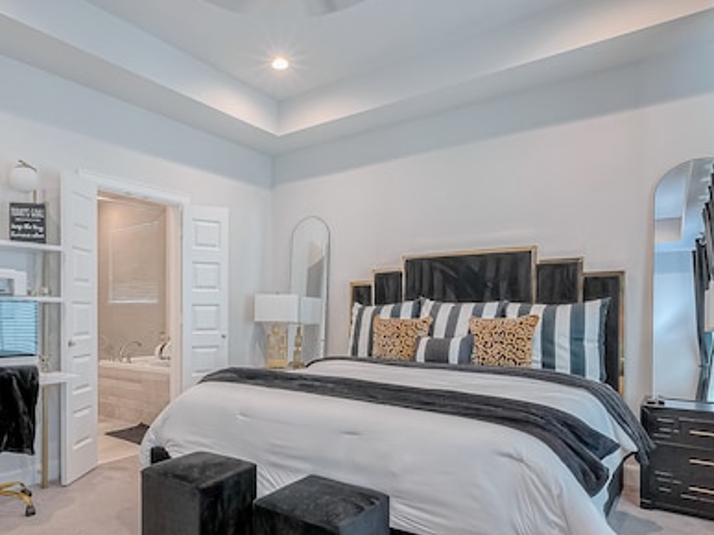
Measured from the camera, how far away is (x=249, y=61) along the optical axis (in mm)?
4288

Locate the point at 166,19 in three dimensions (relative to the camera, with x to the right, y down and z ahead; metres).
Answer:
(-1.34, -1.71, 3.63)

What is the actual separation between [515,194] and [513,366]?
4.89 feet

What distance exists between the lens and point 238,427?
7.89 ft

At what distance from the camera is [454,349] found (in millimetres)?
3621

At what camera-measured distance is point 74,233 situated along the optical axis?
3.42m

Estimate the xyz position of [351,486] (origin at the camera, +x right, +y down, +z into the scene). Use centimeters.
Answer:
(-3, 88, 203)

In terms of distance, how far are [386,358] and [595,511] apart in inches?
84.1

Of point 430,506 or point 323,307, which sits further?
point 323,307

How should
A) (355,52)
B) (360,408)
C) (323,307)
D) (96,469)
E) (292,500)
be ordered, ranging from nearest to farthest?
(292,500), (360,408), (96,469), (355,52), (323,307)

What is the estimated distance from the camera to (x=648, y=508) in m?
3.25

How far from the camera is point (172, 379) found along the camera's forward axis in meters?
4.42

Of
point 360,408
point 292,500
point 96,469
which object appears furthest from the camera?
point 96,469

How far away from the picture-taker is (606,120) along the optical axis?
161 inches

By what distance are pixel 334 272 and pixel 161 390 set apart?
2078 millimetres

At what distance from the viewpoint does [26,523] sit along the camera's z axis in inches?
99.5

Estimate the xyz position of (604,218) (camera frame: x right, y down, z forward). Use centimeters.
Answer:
(170, -32, 401)

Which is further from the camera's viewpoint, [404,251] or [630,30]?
[404,251]

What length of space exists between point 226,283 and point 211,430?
239 cm

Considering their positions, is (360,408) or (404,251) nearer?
(360,408)

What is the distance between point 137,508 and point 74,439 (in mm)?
815

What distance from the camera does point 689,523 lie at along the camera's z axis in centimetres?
307

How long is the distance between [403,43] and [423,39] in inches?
5.8
